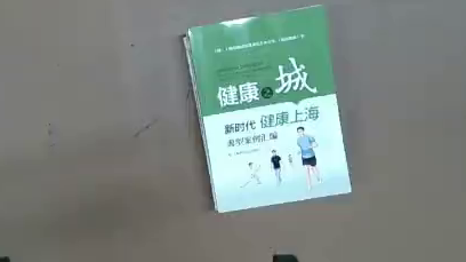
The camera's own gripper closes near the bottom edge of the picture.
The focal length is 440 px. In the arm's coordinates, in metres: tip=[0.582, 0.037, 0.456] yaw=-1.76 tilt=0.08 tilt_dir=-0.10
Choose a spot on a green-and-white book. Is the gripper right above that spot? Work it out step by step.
Green-and-white book: at (271, 106)
Going straight down, the gripper lands at: (168, 129)
Offset right in the image ~ 0.132 m
Offset up in the image ~ 0.032 m
Image right, in the arm's axes = (cos(yaw), sin(yaw)) = (cos(-1.76), sin(-1.76)) = (-0.188, -0.982)
Image up, in the arm's axes = (-sin(yaw), cos(yaw)) = (0.982, -0.188)
Move = offset right * image right + offset up * image up = 0.132 * (-0.188, -0.982) + 0.032 * (0.982, -0.188) = (0.007, -0.136) m
New position = tip + move = (0.582, 0.037) + (0.007, -0.136) = (0.589, -0.099) m
Length of the move = sqrt(0.007**2 + (-0.136)**2) = 0.136 m
Lined up (within 0.02 m)? 0.136 >= 0.02, so no
